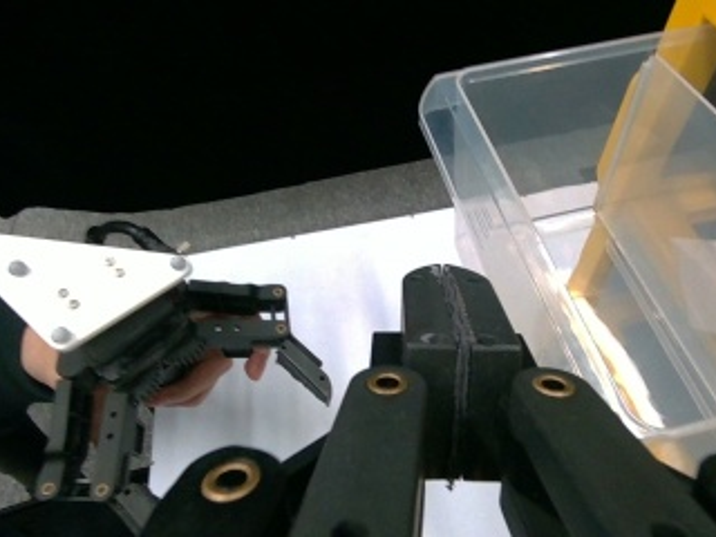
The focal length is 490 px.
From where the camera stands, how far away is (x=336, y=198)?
52.24 inches

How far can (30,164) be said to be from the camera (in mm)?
1137

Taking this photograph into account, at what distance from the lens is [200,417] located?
0.40m

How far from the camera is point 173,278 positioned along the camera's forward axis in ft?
0.73

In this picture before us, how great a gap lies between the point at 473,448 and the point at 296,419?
0.33 m

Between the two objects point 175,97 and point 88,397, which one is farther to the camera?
point 175,97

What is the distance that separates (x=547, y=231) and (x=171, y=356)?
20.1 cm

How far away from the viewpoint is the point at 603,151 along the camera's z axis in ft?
0.59

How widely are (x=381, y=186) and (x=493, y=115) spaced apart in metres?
1.19

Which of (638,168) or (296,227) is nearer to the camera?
(638,168)

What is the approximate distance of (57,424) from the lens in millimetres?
237

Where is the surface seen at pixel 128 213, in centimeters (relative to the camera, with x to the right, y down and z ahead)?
(-59.1, -14.2, 130.6)

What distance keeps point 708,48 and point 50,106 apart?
1.15 metres

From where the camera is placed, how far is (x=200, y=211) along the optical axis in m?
1.34

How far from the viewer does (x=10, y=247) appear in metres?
0.21

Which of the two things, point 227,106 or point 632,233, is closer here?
point 632,233

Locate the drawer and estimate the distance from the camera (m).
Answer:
(636, 258), 0.192 m

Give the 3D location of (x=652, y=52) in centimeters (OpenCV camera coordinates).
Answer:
(9.6, -7.0, 15.0)
